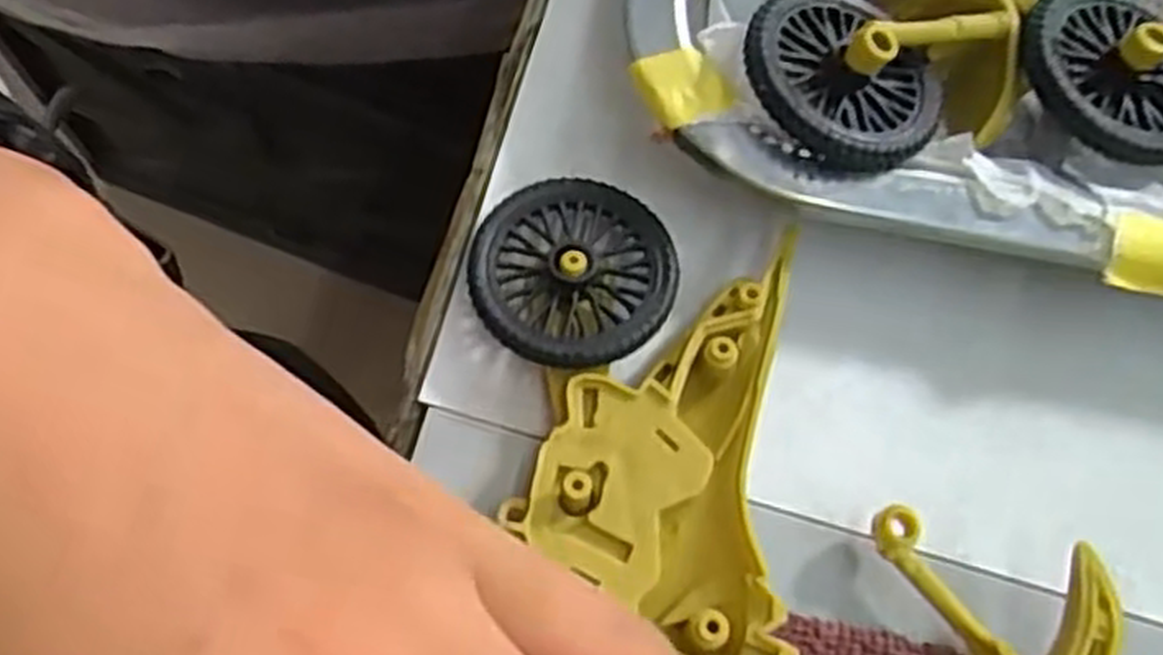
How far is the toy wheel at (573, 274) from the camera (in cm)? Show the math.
Endpoints: (467, 274), (679, 274)
Physical size ≈ 4.0 cm
Size in the image = 679 - 467 = 212 px
Focal length ≈ 1020 px
Distance = focal length × physical size / size in the image = 1020 × 4.0 / 212 = 19.2 cm
